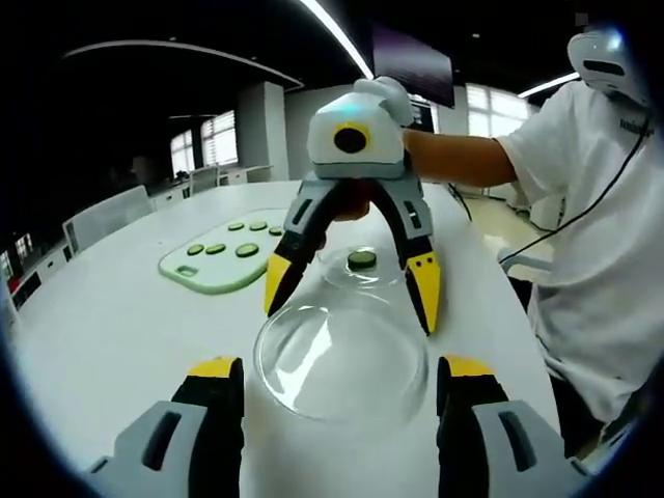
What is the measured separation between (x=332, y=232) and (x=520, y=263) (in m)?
0.444

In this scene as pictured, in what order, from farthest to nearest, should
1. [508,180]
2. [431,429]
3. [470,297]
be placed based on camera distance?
[508,180] > [470,297] > [431,429]

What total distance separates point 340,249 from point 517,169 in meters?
0.300

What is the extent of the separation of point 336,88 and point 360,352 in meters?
5.403

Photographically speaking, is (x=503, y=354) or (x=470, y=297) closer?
(x=503, y=354)

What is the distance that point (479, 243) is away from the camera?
281mm

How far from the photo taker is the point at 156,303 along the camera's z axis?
179 mm

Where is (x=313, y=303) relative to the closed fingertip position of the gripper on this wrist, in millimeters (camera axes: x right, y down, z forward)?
(-19, -7, 62)

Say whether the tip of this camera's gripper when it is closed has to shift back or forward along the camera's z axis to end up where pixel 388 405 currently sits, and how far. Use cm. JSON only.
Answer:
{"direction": "back", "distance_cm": 2.5}

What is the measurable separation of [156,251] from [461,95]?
212.22 inches

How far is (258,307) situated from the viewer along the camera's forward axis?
0.182m

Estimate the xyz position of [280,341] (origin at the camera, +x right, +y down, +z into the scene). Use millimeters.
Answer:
(-42, 65, 147)

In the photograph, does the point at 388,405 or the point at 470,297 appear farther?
the point at 470,297

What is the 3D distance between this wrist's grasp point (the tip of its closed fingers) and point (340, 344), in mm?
24

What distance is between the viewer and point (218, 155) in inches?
175.24

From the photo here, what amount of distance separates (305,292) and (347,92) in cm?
521.3

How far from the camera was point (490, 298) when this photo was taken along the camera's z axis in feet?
0.559

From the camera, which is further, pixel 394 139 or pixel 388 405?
pixel 394 139

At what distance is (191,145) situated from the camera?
440.8cm

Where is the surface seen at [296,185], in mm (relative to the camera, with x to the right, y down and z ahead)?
(-165, -264, 818)

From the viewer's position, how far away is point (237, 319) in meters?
0.167

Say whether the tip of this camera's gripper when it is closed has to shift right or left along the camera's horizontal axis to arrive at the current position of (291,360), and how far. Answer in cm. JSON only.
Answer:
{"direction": "left", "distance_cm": 2.9}

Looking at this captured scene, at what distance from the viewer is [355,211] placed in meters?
0.217

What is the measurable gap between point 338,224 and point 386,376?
0.282m

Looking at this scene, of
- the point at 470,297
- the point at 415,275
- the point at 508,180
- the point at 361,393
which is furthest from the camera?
the point at 508,180

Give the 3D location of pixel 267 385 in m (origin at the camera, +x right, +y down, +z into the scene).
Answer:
(-0.044, 0.082, 0.113)

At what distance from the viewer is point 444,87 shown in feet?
2.707
